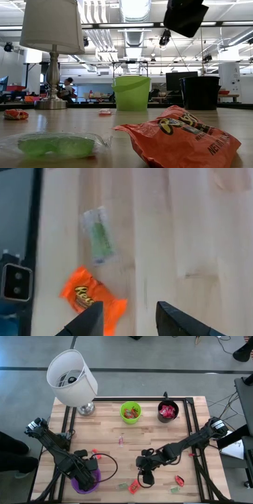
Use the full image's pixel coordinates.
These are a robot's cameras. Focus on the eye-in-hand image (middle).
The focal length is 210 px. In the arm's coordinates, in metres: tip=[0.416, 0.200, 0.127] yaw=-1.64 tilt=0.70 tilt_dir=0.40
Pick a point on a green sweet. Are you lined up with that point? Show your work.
Green sweet: pixel (97, 236)
Where the gripper would land if lowered vertically: (167, 324)
Error right in the image ≈ -0.079 m
Error up in the image ≈ 0.109 m
Image right, in the arm's axes = (cos(yaw), sin(yaw)) = (cos(-1.64), sin(-1.64)) = (-0.069, -0.998)
Image up, in the arm's axes = (-sin(yaw), cos(yaw)) = (0.998, -0.069)
Move = error right × image right + error up × image up = -0.079 × (-0.069, -0.998) + 0.109 × (0.998, -0.069) = (0.114, 0.071) m
Goal = tip + move = (0.416, 0.200) + (0.114, 0.071) = (0.530, 0.271) m
Length of the move = √(0.114² + 0.071²) = 0.134 m
Lined up (within 0.02 m)? 0.134 ≥ 0.02, so no
